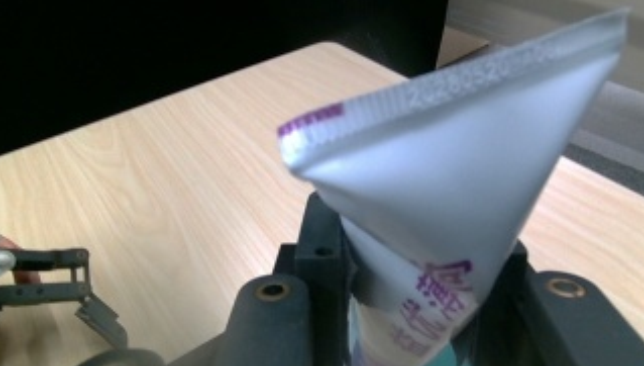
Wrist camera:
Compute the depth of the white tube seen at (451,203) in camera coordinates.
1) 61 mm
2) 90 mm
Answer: 1
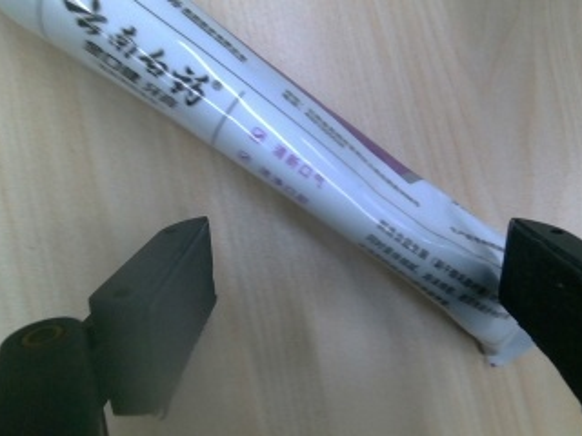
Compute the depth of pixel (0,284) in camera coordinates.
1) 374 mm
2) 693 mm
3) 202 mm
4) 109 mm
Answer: 4
